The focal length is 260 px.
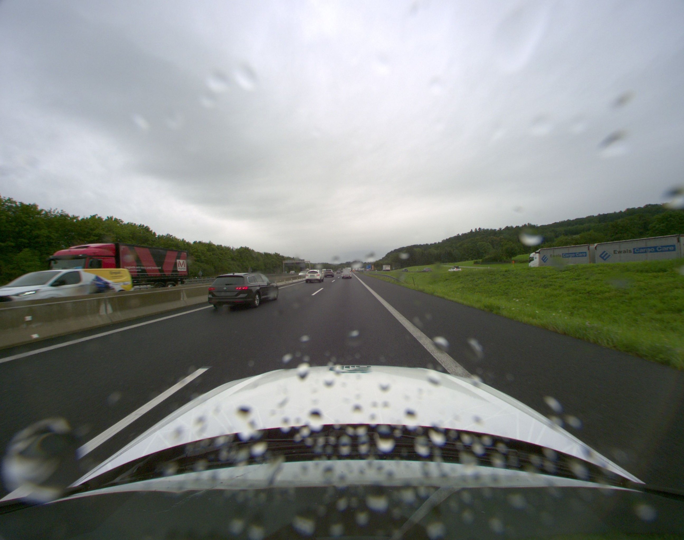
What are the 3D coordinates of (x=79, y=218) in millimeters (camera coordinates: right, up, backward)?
(-48493, 9024, -46438)

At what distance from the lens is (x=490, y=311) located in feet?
30.2

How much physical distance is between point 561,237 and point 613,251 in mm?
53125

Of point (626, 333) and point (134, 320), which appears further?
point (134, 320)

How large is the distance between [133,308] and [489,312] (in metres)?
12.0

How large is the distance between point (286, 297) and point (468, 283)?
13985 millimetres

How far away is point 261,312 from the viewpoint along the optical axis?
9.47 meters

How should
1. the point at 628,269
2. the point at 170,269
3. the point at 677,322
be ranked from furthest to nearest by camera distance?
1. the point at 170,269
2. the point at 628,269
3. the point at 677,322

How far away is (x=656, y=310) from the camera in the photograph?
7614 mm

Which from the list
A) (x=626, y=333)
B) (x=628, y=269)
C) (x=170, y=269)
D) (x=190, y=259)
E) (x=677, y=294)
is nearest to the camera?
(x=626, y=333)

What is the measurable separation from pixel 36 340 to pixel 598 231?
9960 centimetres

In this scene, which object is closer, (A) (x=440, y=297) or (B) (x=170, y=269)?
(A) (x=440, y=297)

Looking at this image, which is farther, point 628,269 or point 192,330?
point 628,269

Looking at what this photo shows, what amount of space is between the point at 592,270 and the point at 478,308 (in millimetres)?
8860

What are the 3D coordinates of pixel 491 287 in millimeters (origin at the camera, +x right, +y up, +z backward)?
(9158, -1212, -16192)

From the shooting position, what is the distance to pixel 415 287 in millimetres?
20386

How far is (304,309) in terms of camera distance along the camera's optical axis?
9976mm

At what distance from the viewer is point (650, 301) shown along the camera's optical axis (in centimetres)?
798

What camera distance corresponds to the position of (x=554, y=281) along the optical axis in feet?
43.6

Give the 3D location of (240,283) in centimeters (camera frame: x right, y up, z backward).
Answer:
(-391, -55, -945)

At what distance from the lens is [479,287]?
17546 millimetres

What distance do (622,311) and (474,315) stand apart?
185 inches

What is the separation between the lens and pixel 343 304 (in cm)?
1120
